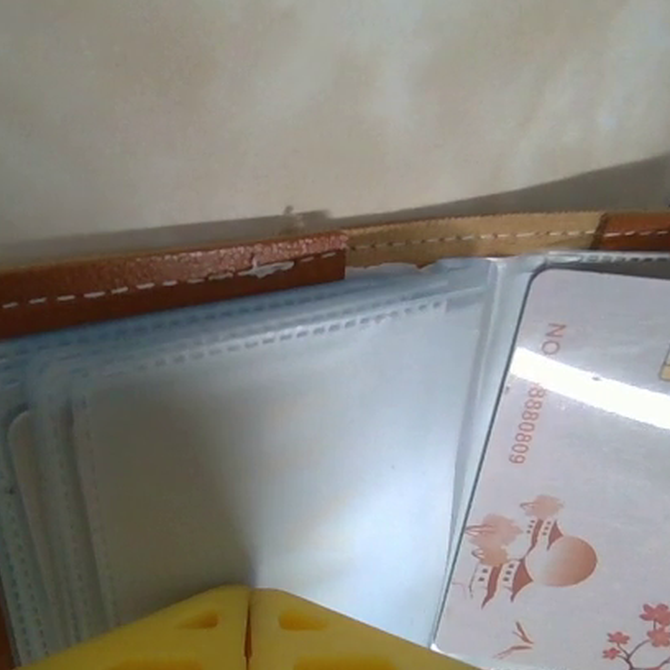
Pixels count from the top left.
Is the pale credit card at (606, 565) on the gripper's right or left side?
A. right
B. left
A. right
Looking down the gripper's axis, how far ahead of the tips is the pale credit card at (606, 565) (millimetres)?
21 mm.
